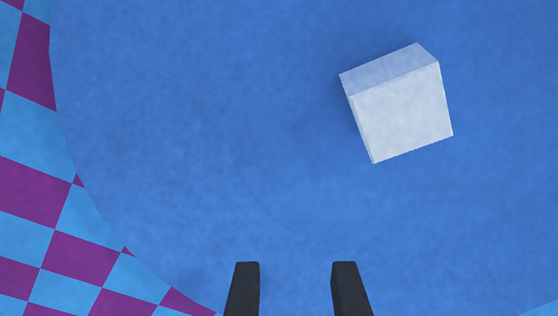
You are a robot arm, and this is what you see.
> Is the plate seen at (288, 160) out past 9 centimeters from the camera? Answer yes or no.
yes
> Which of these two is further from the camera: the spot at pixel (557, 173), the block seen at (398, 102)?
spot at pixel (557, 173)
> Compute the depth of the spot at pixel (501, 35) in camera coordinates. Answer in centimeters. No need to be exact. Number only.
12
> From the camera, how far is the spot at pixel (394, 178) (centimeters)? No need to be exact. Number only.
15
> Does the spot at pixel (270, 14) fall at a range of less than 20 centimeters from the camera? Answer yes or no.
yes
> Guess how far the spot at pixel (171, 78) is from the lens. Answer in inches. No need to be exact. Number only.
5
